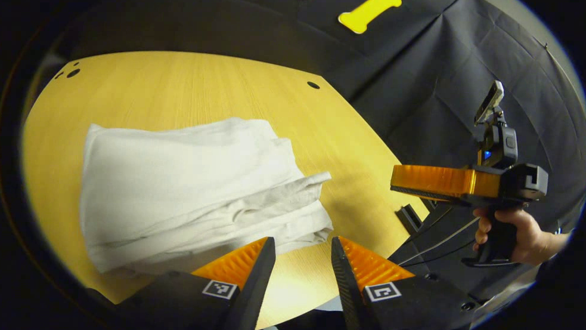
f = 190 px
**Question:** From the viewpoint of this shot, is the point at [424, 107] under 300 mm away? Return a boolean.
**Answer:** false

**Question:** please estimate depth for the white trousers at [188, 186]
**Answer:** The camera is 20.5 cm from the white trousers at [188, 186].

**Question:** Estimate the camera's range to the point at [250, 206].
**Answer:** Depth: 21.8 cm.

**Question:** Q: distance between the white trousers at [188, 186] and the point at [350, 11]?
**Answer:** Somewhere around 60.1 cm.

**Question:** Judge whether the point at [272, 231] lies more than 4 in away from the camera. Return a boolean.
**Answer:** true

